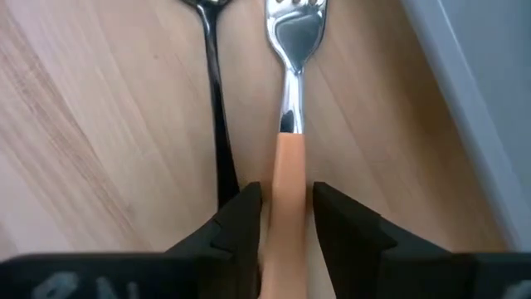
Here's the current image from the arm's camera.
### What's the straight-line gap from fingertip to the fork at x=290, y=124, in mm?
30 mm

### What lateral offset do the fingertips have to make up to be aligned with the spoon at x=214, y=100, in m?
Left: 0.028 m

